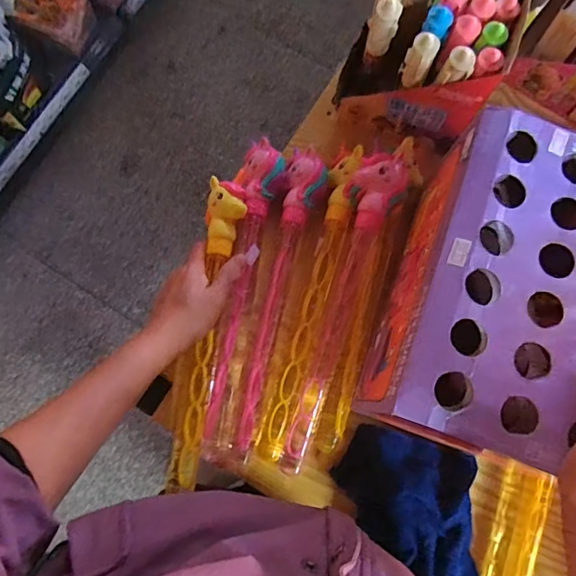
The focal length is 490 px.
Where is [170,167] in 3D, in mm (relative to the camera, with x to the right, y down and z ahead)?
(-345, -354, 1434)

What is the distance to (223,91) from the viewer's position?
148.4 cm

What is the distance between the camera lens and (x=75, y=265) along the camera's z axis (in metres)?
1.423

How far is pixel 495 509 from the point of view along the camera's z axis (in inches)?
19.61

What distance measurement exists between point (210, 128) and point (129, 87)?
0.864 feet

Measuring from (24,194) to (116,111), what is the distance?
0.359 metres

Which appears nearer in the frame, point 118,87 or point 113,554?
point 113,554

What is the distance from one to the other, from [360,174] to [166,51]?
1207mm

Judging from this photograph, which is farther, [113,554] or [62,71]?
[62,71]

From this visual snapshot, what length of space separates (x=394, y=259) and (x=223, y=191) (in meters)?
0.198

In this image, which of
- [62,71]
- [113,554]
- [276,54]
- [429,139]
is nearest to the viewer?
[113,554]

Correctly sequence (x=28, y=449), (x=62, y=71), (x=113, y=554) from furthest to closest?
(x=62, y=71)
(x=28, y=449)
(x=113, y=554)

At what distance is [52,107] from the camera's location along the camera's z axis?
4.356ft

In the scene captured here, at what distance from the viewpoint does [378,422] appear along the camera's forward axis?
50.6cm

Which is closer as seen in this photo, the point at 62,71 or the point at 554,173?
the point at 554,173

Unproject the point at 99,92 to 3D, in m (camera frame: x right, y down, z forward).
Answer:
(-0.551, -0.569, 1.421)

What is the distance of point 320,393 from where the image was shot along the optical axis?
1.628ft

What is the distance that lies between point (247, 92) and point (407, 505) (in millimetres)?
1330

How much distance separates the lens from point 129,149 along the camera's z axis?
1427 millimetres

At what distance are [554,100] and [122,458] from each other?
125.3 centimetres

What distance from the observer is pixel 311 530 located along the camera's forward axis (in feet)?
1.108

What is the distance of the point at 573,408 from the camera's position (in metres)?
0.347

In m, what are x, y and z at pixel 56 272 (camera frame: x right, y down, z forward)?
(-0.667, -0.045, 1.396)
